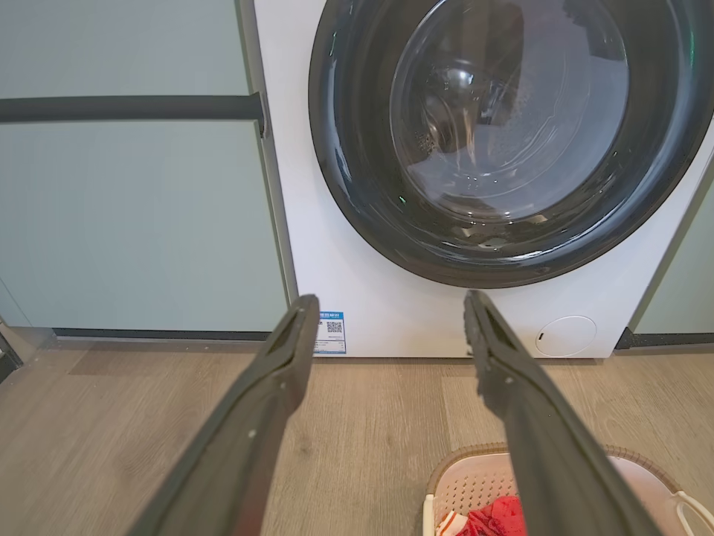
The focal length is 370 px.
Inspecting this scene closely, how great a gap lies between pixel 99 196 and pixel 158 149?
0.131m

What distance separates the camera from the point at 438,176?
504mm

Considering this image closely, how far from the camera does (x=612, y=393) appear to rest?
2.098ft

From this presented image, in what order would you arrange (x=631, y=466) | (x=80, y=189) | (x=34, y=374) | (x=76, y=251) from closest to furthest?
(x=631, y=466) → (x=80, y=189) → (x=76, y=251) → (x=34, y=374)

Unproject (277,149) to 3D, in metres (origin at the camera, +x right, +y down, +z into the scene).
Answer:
(-0.102, -0.156, 0.488)

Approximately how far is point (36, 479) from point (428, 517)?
61.6 centimetres

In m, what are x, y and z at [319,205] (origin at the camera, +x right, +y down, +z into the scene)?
(-0.052, -0.090, 0.529)

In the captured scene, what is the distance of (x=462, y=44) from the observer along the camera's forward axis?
0.407 metres

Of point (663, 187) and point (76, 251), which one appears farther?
point (76, 251)

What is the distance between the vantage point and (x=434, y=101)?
45.0 centimetres

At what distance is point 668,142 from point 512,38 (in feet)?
0.776

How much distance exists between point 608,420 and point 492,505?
0.309 meters

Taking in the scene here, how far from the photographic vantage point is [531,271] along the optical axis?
51.5 cm

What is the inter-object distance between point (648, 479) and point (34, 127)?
2.907 feet

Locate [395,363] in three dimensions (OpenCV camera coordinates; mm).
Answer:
(78, 192, 736)

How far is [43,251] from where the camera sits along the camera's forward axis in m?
0.637

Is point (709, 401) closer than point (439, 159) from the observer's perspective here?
No

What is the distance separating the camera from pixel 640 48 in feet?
1.196

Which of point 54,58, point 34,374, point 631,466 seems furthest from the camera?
point 34,374

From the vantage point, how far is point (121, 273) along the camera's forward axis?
0.653 meters

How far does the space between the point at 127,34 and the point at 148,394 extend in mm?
593

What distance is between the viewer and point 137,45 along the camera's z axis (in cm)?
43.6
